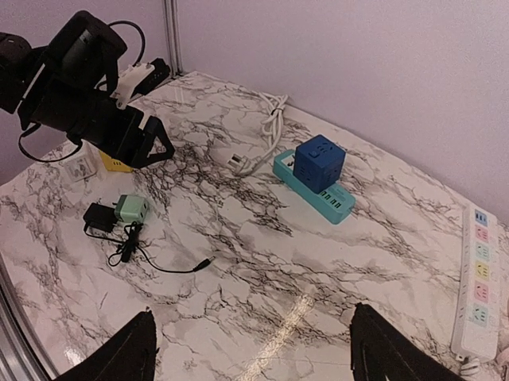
With the camera's leftward direction counted as positive, is the sideways correction the gripper needs to line up with the blue cube socket seen at 319,158 positive or negative?
[1] negative
[2] positive
1
A pointer held at the teal power strip seen at 335,202 should indicate the black adapter seen at 99,217. Which way in the image does it aim horizontally, left or right?
[1] right
[2] left
2
If the black adapter seen at 99,217 were nudged slightly to the right in the image, would the gap between it and the teal power strip seen at 335,202 in the photo shrink?
[1] no
[2] yes
2
